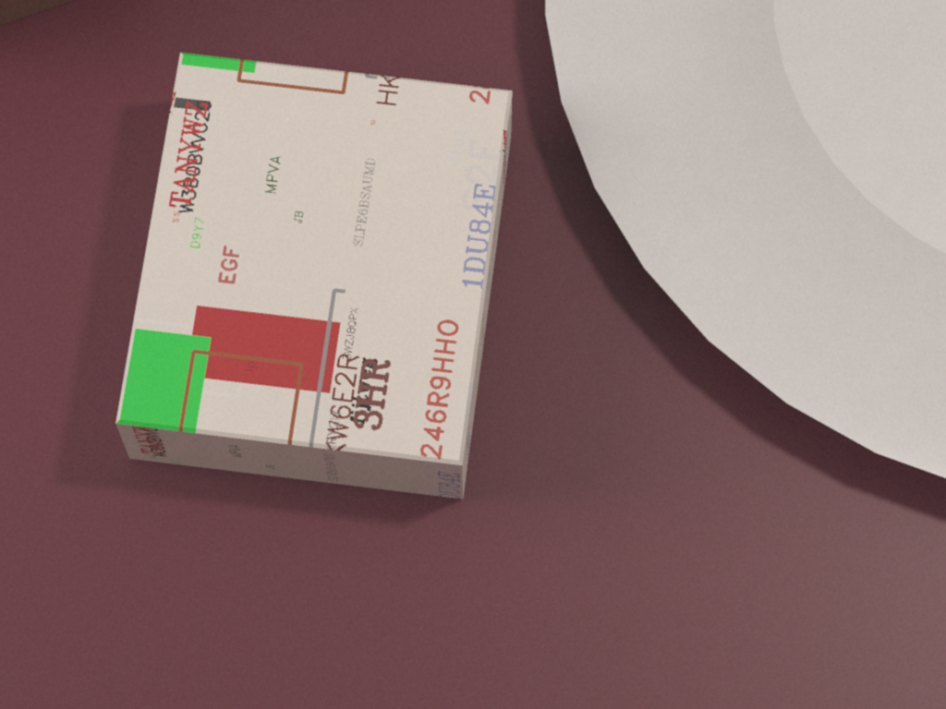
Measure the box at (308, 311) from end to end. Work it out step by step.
Real size: about 9.2 cm
Opposite edges: (287, 476), (341, 71)
Size in pixels = sqrt((341 - 287)^2 + (476 - 71)^2) = 409 px
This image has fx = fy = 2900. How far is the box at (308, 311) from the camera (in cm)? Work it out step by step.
Distance = focal length * real size / size in pixels = 2900 * 9.2 / 409 = 65.2 cm
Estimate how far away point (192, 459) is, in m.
0.65
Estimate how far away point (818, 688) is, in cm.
63.8
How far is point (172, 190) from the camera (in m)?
0.65
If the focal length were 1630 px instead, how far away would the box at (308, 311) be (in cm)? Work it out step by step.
Distance = focal length * real size / size in pixels = 1630 * 9.2 / 409 = 36.7 cm
